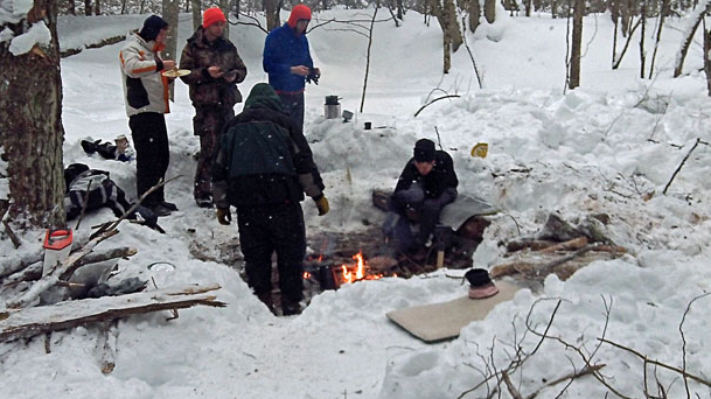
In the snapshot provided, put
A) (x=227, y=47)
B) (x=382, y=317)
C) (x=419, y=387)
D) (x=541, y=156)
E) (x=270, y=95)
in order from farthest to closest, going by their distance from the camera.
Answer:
(x=541, y=156), (x=227, y=47), (x=270, y=95), (x=382, y=317), (x=419, y=387)

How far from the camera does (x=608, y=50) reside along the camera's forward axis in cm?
1715

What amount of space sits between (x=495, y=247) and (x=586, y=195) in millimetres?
1356

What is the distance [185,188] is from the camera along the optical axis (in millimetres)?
7449

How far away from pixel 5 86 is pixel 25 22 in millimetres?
428

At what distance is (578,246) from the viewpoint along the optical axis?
5062 millimetres

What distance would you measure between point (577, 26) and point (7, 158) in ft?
33.1

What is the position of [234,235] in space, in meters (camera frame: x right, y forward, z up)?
(-1.31, 6.65, -0.38)

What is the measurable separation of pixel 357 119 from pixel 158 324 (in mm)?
6088

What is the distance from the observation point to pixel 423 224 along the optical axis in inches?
257

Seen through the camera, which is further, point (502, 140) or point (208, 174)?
point (502, 140)

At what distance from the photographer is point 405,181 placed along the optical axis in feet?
22.0

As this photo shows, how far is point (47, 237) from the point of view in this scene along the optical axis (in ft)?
12.0

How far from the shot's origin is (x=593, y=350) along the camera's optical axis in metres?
2.84

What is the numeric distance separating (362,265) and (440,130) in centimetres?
334

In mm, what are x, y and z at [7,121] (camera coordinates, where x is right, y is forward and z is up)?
(-2242, 3903, 500)

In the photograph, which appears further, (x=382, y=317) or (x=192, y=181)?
(x=192, y=181)

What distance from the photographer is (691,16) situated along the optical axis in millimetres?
9492

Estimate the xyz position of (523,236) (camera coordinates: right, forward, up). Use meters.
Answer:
(1.49, 5.59, -0.33)

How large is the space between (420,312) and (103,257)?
2045 mm

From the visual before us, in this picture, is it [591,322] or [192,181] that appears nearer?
[591,322]

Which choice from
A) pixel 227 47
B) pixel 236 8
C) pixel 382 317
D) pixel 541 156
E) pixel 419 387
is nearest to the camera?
pixel 419 387

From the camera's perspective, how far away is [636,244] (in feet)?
17.5
